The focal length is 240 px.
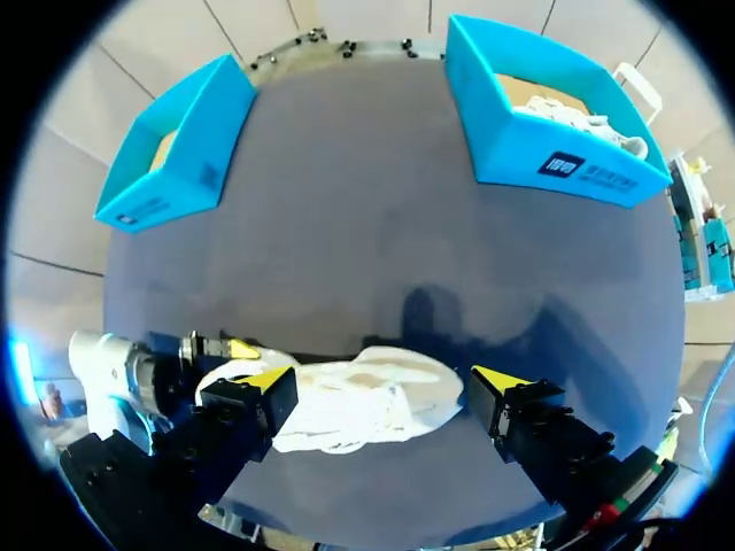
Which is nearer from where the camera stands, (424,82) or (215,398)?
(215,398)

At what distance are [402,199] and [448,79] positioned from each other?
11.50 inches

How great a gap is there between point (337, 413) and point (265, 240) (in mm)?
247

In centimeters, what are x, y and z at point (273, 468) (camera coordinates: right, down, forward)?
(-17.4, 29.6, 26.8)

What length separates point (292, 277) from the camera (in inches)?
11.78

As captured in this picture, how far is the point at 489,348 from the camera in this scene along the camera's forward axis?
27.3 centimetres

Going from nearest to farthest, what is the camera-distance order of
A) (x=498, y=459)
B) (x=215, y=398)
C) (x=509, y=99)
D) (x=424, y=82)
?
(x=215, y=398) → (x=509, y=99) → (x=498, y=459) → (x=424, y=82)

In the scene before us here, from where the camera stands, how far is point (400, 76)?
0.334 metres

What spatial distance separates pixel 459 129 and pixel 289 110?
11.95 inches

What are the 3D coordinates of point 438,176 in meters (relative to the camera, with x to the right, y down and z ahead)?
(0.074, -0.145, 0.302)

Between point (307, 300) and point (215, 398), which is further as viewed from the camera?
point (307, 300)

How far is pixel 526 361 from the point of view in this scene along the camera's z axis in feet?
0.874

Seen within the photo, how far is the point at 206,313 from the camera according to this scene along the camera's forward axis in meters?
0.303

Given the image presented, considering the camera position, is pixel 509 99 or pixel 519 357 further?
pixel 519 357

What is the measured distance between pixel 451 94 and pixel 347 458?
60.3 cm

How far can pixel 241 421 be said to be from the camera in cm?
5.7

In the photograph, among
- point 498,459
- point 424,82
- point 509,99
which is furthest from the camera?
point 424,82

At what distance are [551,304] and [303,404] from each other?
1.048ft

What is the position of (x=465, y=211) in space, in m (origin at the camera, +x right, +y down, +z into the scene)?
(0.107, -0.092, 0.294)

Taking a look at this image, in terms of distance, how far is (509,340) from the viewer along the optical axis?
10.70 inches

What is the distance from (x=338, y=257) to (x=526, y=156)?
265mm

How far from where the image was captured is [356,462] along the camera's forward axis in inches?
10.43

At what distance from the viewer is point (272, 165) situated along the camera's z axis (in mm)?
324
